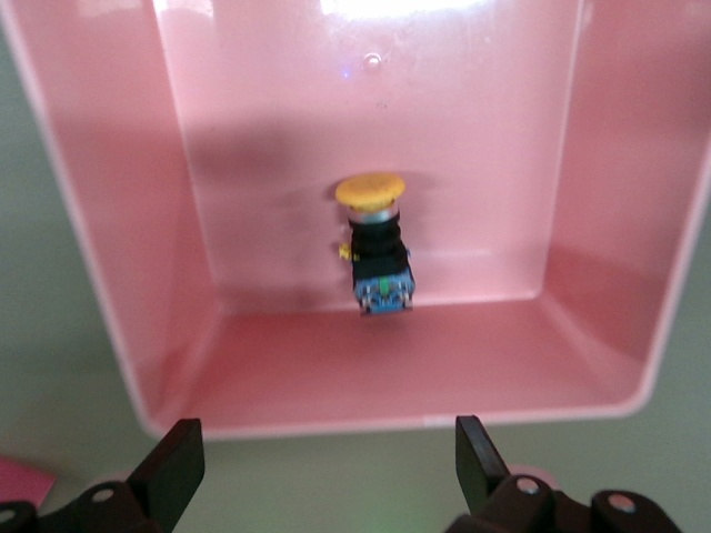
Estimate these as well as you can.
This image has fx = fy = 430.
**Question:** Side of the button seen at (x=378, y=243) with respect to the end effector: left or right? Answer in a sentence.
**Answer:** The lateral correction needed for the button seen at (x=378, y=243) is to the right.

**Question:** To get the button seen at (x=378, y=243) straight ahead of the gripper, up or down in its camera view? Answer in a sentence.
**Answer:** Aiming the end effector at the button seen at (x=378, y=243) requires, in the camera image, a move up.

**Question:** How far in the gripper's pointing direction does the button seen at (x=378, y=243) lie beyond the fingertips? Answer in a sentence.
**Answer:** Only counting the approach direction, the button seen at (x=378, y=243) is forward of the fingertip plane by 83 millimetres.

